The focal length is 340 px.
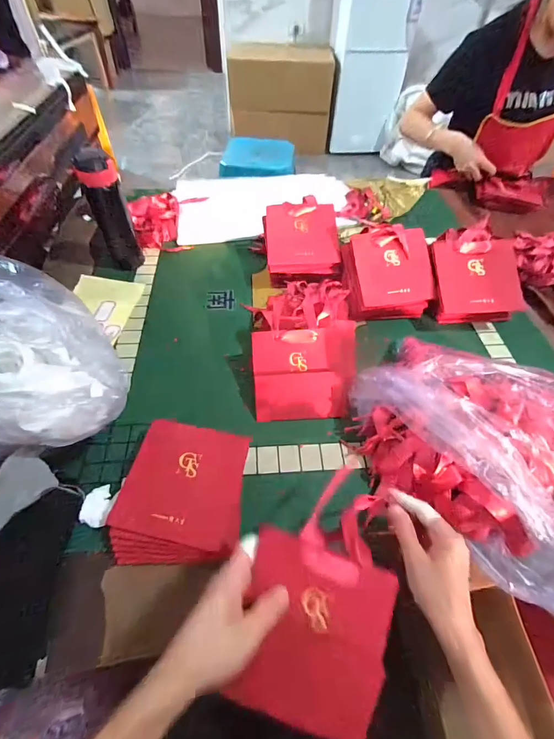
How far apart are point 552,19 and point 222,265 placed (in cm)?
93.5

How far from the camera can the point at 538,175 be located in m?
1.024

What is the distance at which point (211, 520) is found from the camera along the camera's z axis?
42.2 cm

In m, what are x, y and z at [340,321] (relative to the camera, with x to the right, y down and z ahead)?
(0.105, -0.080, 0.565)

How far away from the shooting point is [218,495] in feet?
1.432

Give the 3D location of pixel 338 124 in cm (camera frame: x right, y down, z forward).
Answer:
(35.7, -144.0, 196.9)

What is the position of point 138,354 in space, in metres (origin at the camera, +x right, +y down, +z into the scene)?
(-0.236, -0.026, 0.586)

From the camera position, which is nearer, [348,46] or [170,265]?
[170,265]

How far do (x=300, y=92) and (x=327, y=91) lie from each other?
0.155 metres

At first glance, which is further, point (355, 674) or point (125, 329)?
point (125, 329)

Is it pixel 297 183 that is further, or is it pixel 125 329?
pixel 297 183

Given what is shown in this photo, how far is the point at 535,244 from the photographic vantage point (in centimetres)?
77.0

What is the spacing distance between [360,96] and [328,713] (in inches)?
94.90

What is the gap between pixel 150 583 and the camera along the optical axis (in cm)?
40.5

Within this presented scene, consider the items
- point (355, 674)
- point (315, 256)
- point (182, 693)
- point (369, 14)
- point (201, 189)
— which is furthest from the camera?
point (369, 14)

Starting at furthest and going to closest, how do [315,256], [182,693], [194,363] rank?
[315,256], [194,363], [182,693]

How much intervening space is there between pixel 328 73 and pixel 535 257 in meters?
1.893

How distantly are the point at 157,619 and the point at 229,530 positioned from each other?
0.117 metres

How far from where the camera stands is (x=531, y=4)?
0.768m

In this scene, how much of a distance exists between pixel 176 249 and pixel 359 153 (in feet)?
5.956

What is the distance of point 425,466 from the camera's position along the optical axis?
0.441 m

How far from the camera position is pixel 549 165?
3.294ft

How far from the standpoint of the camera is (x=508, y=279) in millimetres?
595
